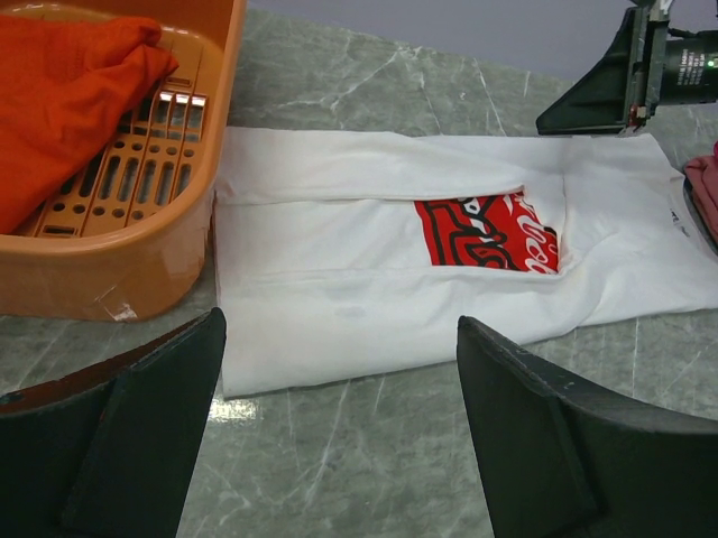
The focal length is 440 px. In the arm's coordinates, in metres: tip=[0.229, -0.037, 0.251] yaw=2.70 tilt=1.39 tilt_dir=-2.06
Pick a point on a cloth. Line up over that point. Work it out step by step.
Cloth: at (332, 291)
Spot straight below the gripper: (274, 431)
Gap right in the image: about 0.041 m
Gap up in the image: about 0.126 m
Image right, in the arm's axes = (cos(yaw), sin(yaw)) = (cos(2.70), sin(2.70)) = (-0.904, 0.427)
Image up, in the arm's axes = (-sin(yaw), cos(yaw)) = (-0.427, -0.904)
Move = gap right * image right + gap up * image up = 0.041 * (-0.904, 0.427) + 0.126 * (-0.427, -0.904) = (-0.091, -0.096) m
Target = tip + move = (0.229, -0.037) + (-0.091, -0.096) = (0.138, -0.133) m
Length of the move = sqrt((-0.091)^2 + (-0.096)^2) = 0.132 m
Already lined up (within 0.02 m)? 0.132 >= 0.02, so no
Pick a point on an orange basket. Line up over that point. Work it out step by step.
Orange basket: at (113, 249)
Spot straight below the gripper: (274, 431)
Gap right in the image: about -0.101 m
Gap up in the image: about 0.057 m
Image right, in the arm's axes = (cos(yaw), sin(yaw)) = (cos(2.70), sin(2.70)) = (-0.904, 0.427)
Image up, in the arm's axes = (-sin(yaw), cos(yaw)) = (-0.427, -0.904)
Move = gap right * image right + gap up * image up = -0.101 * (-0.904, 0.427) + 0.057 * (-0.427, -0.904) = (0.067, -0.095) m
Target = tip + move = (0.229, -0.037) + (0.067, -0.095) = (0.296, -0.132) m
Length of the move = sqrt(0.067^2 + (-0.095)^2) = 0.116 m
Already lined up (within 0.02 m)? 0.116 >= 0.02, so no
